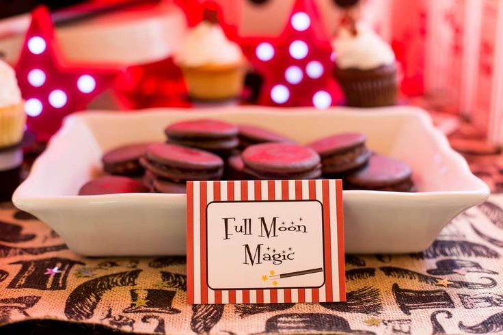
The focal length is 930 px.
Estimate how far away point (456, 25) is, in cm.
92.2
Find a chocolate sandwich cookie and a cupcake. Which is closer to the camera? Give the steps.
Chocolate sandwich cookie: pixel (182, 163), depth ~ 62.8 cm
Cupcake: pixel (211, 63), depth ~ 85.2 cm
Compare the depths: 62.8 < 85.2
Answer: chocolate sandwich cookie
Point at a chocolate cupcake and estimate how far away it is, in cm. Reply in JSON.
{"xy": [365, 68], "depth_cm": 81.8}
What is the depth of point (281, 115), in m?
0.775
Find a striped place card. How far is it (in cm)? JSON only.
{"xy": [264, 241], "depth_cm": 58.5}
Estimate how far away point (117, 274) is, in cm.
61.5
